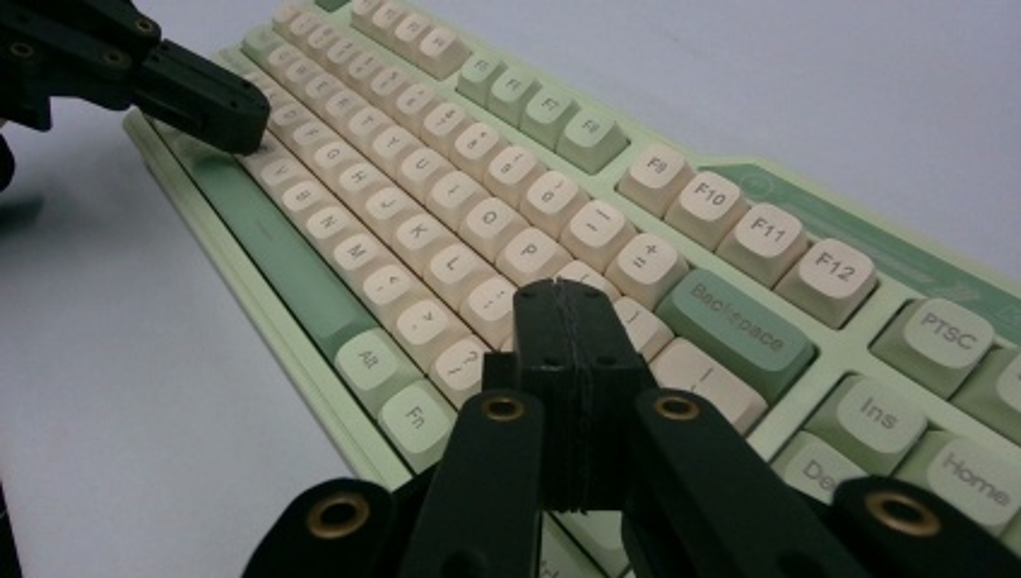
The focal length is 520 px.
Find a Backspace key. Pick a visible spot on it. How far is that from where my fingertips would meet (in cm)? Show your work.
Where the fingertips would meet: at (550, 328), depth ≈ 11.2 cm
Backspace key: at (735, 326), depth ≈ 12.9 cm
Forward = object depth − fingertip depth = 12.9 − 11.2 = 1.7 cm
Right of the fingertips ≈ 4.7 cm
Down from the fingertips ≈ 0.1 cm
Total distance = √(forward² + right² + down²) = √(1.7² + 4.7² + 0.1²) = 5.0 cm
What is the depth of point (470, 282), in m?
0.15
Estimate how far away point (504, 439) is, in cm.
6.4
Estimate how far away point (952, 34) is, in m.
0.23
